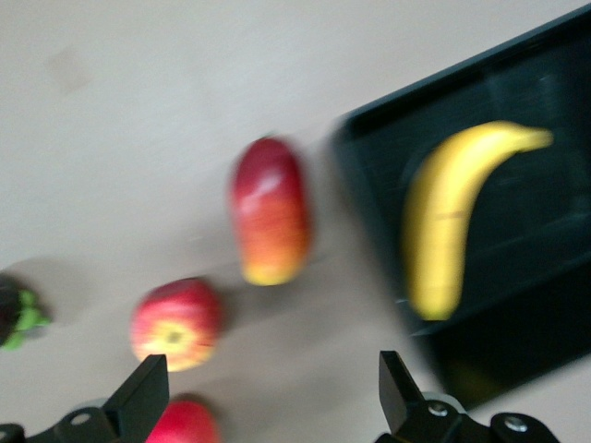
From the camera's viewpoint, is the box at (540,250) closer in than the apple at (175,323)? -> no
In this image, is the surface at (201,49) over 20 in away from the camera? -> no
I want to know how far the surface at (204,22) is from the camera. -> approximately 28.8 cm
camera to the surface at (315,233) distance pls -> approximately 33.3 cm
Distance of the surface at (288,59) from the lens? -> approximately 30.1 cm
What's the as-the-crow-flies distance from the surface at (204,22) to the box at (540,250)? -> approximately 38.0 cm
